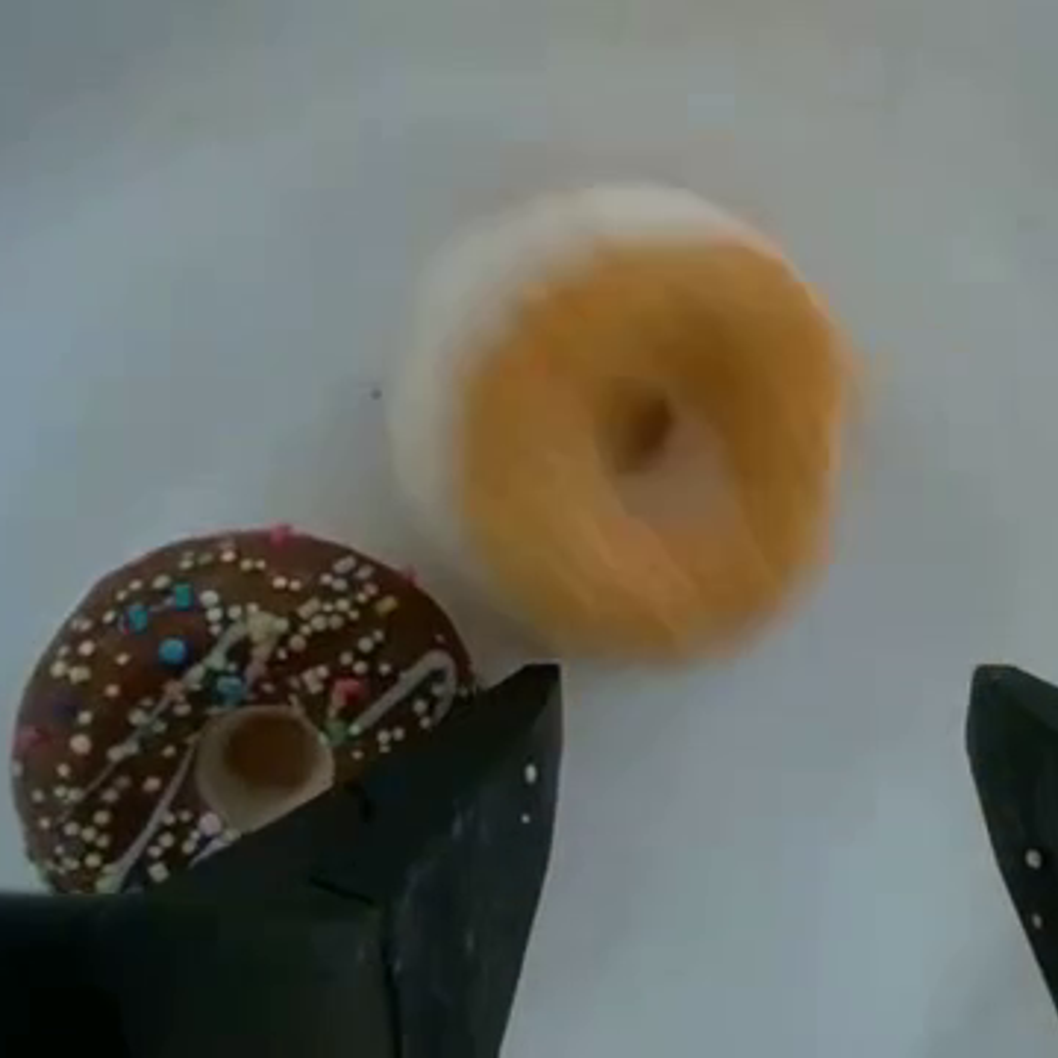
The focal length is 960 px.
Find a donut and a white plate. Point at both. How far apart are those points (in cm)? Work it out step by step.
Donut: pixel (251, 662), depth ≈ 7.8 cm
White plate: pixel (83, 210), depth ≈ 8.7 cm
Offset across the image ≈ 4.5 cm
Depth offset = 8.7 − 7.8 = 0.9 cm
Total distance = √(offset across the image² + depth offset²) = √(4.5² + 0.9²) = 4.6 cm
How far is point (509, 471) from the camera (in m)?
0.085
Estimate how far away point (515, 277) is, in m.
0.087
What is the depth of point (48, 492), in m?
0.093
